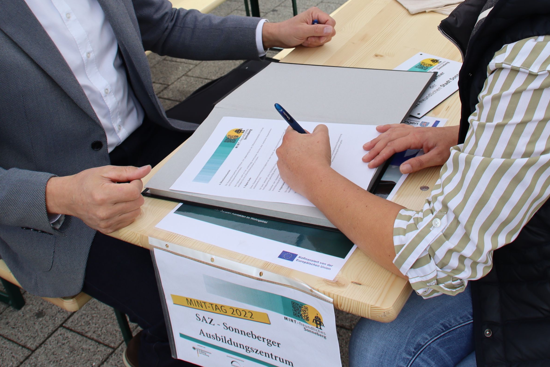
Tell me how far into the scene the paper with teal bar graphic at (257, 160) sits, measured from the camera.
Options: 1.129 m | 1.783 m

1.129 m

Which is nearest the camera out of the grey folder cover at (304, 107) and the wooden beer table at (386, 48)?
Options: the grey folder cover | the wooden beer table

the grey folder cover

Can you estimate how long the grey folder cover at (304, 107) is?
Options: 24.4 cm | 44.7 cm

44.7 cm

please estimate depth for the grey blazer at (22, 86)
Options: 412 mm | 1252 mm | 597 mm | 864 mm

1252 mm

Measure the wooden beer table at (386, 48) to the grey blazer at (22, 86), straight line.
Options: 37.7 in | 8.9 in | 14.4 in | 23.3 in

23.3 in

